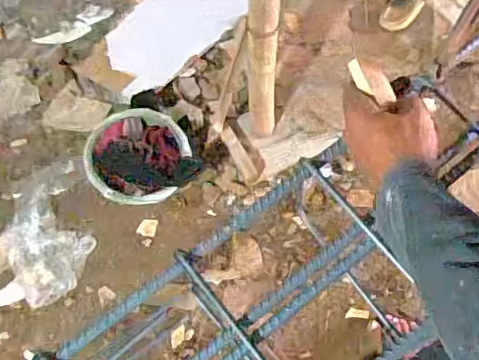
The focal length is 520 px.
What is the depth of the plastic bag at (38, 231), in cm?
138.9
